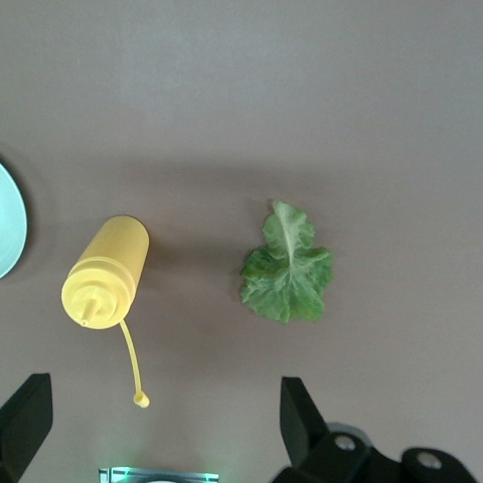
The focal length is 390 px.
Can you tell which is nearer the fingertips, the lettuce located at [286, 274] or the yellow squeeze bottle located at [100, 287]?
The yellow squeeze bottle

